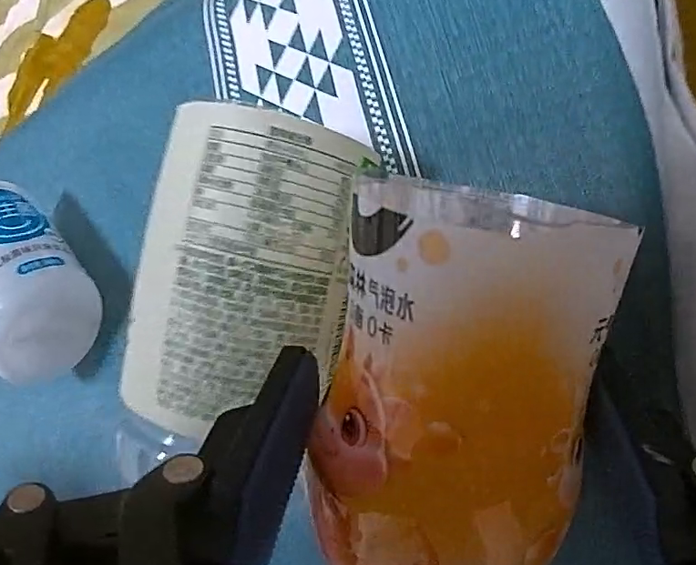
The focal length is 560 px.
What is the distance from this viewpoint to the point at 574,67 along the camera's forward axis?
0.150 meters

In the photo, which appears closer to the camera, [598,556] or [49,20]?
[598,556]

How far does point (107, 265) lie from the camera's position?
0.786 ft

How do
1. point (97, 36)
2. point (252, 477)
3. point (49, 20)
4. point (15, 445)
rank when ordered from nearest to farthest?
point (252, 477) < point (15, 445) < point (97, 36) < point (49, 20)

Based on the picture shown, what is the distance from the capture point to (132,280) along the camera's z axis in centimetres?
23.1

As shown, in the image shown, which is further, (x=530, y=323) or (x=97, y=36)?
(x=97, y=36)

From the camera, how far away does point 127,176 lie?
0.237m

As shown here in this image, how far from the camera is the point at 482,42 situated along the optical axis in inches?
6.52

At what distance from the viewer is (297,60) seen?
19.9 centimetres

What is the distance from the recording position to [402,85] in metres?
0.178

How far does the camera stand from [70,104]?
27.0 cm

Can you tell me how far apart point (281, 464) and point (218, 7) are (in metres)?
0.202

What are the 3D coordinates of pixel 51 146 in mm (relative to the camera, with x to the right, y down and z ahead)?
(-167, -68, 272)

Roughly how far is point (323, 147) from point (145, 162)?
128 mm

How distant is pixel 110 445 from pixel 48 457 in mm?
61

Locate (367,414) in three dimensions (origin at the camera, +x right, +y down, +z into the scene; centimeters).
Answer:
(0.3, 2.3, 9.4)

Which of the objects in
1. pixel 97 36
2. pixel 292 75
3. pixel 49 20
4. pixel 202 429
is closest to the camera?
pixel 202 429

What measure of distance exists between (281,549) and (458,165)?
152mm

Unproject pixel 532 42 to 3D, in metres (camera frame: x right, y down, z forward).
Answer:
(0.057, -0.076, 0.157)

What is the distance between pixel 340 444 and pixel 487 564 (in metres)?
0.034

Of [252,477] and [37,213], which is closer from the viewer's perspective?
[252,477]

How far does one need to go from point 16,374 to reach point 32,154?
0.140 m

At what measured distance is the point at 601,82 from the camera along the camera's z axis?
5.72 inches
